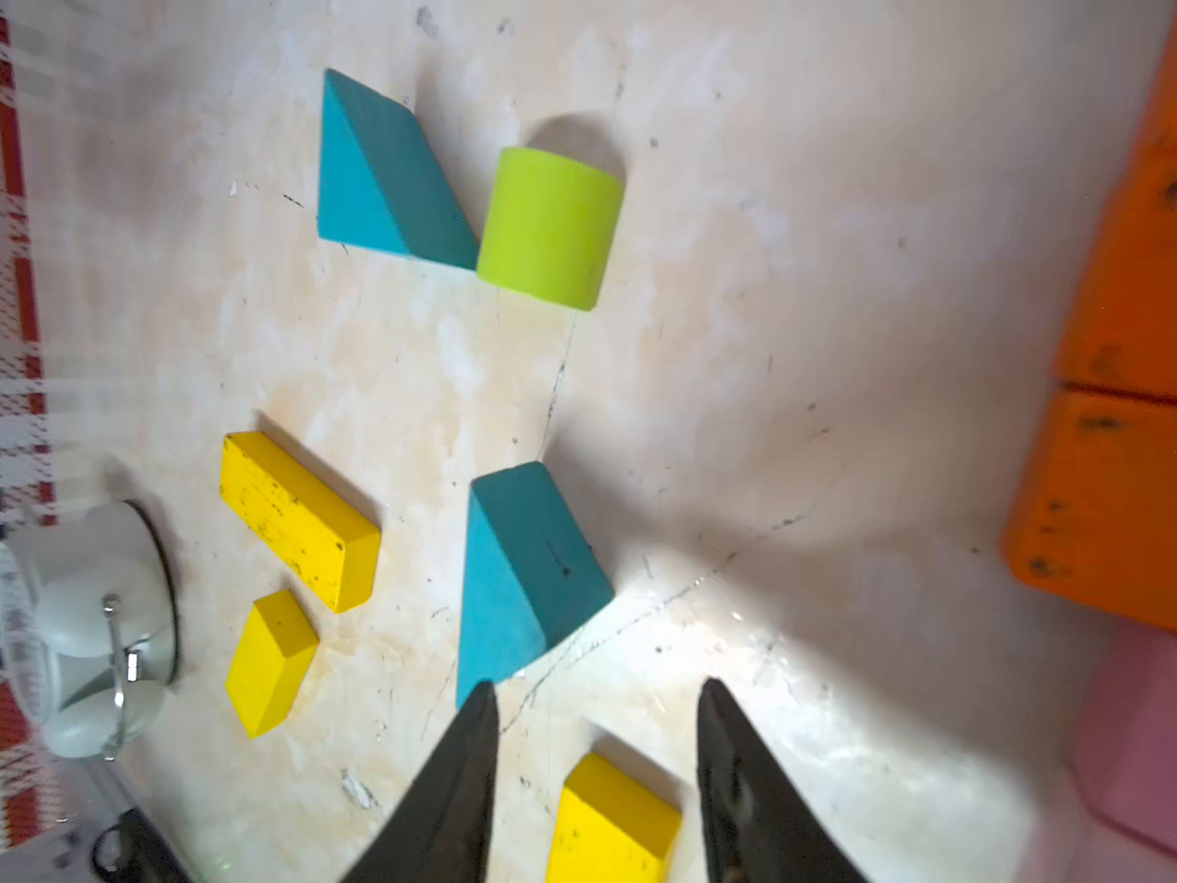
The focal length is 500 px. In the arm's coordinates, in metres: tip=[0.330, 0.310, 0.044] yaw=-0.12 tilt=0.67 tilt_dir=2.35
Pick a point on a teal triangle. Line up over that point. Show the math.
Teal triangle: at (524, 573)
Spot straight below the gripper: (663, 641)
Gap right in the picture ≈ -0.023 m
Gap up in the picture ≈ 0.020 m
Picture right, in the arm's axes = (cos(yaw), sin(yaw)) = (cos(-0.12), sin(-0.12)) = (0.993, -0.120)
Picture up, in the arm's axes = (-sin(yaw), cos(yaw)) = (0.120, 0.993)
Move = gap right * picture right + gap up * picture up = -0.023 * (0.993, -0.120) + 0.020 * (0.120, 0.993) = (-0.020, 0.023) m
Target = tip + move = (0.330, 0.310) + (-0.020, 0.023) = (0.310, 0.333) m
Distance to move = sqrt((-0.020)^2 + 0.023^2) = 0.030 m
Lined up to begin with (within 0.02 m)? 0.030 >= 0.02, so no
